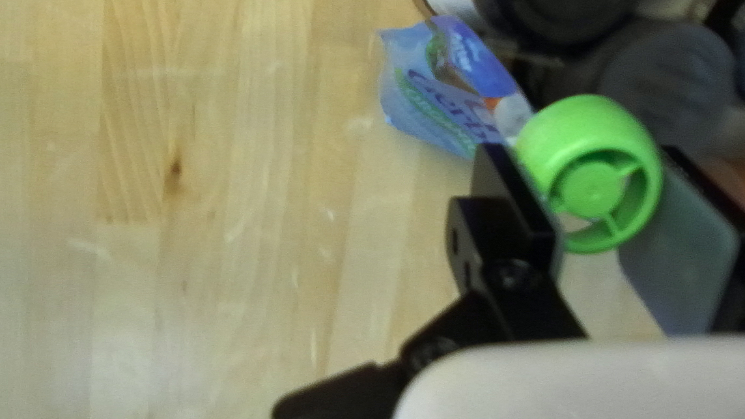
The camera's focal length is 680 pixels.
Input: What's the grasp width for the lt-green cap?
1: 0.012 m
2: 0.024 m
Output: 2
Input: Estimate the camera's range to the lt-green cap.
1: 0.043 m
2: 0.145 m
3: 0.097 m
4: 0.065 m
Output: 2
